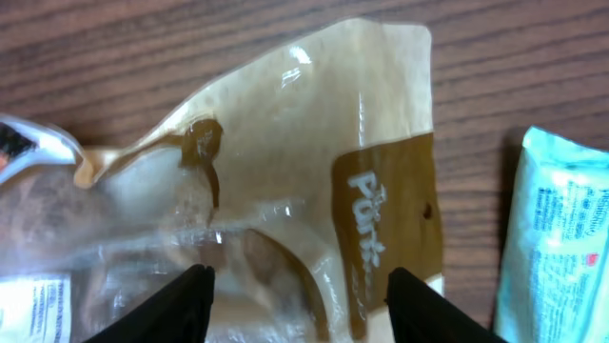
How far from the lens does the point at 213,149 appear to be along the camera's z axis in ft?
0.44

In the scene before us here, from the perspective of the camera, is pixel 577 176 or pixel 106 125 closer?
pixel 577 176

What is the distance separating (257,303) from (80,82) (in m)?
0.12

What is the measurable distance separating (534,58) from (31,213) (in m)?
0.22

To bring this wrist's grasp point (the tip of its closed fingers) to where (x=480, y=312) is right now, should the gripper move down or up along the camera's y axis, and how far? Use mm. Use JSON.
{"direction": "down", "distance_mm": 35}

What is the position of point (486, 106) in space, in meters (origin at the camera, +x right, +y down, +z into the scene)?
(0.084, -0.029, 0.140)

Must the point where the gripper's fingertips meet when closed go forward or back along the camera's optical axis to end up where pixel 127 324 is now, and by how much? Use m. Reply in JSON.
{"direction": "back", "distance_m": 0.035}

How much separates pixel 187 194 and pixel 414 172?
0.10m

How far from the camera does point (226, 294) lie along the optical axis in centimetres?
13.1

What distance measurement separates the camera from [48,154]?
114 millimetres

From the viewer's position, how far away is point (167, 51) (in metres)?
0.13

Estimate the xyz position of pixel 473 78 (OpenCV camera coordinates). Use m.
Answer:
(0.077, -0.041, 0.138)

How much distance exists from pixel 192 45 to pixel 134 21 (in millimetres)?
27

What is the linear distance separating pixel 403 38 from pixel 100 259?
0.522ft

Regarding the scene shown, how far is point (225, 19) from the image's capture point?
0.13 meters

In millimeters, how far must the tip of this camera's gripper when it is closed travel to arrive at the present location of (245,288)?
45

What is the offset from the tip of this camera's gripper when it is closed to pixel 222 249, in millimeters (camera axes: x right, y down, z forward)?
(-32, -2, 32)

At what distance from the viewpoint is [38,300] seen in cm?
12.6

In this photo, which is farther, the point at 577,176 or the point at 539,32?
the point at 539,32

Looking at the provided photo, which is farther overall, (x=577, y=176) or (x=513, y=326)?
(x=513, y=326)

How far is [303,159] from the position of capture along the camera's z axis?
13.8cm

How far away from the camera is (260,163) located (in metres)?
0.14

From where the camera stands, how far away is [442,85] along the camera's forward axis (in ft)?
0.45

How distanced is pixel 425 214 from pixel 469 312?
0.06 m

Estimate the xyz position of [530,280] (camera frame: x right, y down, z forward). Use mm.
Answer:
(96, 47, 129)
